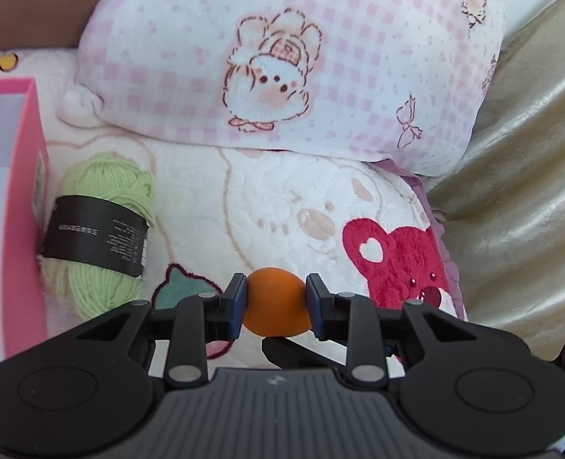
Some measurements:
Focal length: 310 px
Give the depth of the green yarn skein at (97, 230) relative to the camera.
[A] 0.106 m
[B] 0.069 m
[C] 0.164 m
C
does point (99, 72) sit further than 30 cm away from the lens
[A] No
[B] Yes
A
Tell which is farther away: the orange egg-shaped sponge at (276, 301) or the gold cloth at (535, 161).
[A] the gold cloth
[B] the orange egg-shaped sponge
A
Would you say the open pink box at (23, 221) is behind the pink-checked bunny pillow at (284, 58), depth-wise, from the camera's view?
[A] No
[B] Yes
A
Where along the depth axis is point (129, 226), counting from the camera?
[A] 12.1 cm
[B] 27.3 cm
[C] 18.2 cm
C
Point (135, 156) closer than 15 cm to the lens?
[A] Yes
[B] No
B
